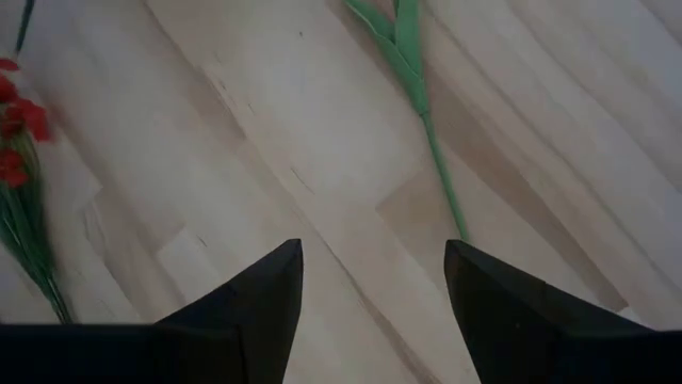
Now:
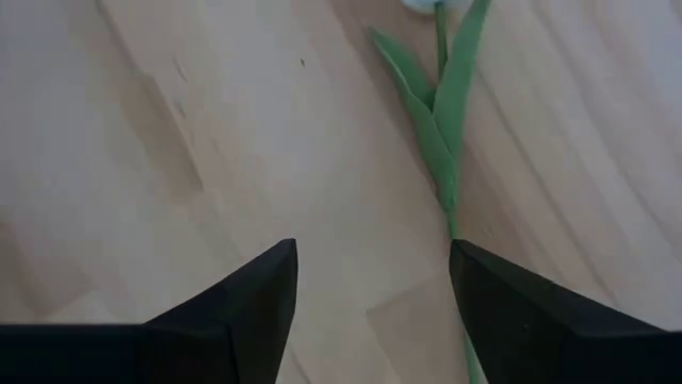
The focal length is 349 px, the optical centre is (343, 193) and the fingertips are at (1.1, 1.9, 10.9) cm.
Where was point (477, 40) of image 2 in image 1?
out of view
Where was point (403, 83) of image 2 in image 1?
[370, 27]
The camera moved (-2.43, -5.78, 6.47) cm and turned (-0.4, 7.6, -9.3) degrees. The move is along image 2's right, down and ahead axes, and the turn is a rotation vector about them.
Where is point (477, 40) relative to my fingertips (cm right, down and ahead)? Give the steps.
Same point in image 1: out of view, so can't triangulate
Estimated depth ≈ 17.7 cm
Right of the camera ≈ 6.9 cm
Down from the camera ≈ -7.9 cm
From the fingertips = (right, down, depth) - fingertips = (6.9, -7.9, 17.7) - (1.1, 1.9, 10.9) = (5.8, -9.8, 6.8) cm
Between the fingers? no
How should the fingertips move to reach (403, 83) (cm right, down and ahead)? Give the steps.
Same point in image 1: (370, 27)
Lens distortion: small
Without the rotation = (370, 27) rotated by (0.4, -7.6, 9.3) degrees = (350, 28)
Disparity in y = 28 - 83 = -55 px
Pixels from centre = 28 - 193 = -165 px
Depth = (focal length · move down - pixels from centre · move ahead) / disparity = (349 · (-5.78) - (-165) · 6.47) / (-55) = (-2017.22 - (-1067.55)) / (-55) = -949.67 / (-55) = 17.3 cm
Right of the camera = (x - centre x) · depth / focal length = (403 - 343) · 17.3 / 349 = 3.0 cm
Down from the camera = (y - centre y) · depth / focal length = (83 - 193) · 17.3 / 349 = -5.5 cm
From the fingertips = (right, down, depth) - fingertips = (3.0, -5.5, 17.3) - (1.1, 1.9, 10.9) = (1.9, -7.4, 6.4) cm
Between the fingers? no
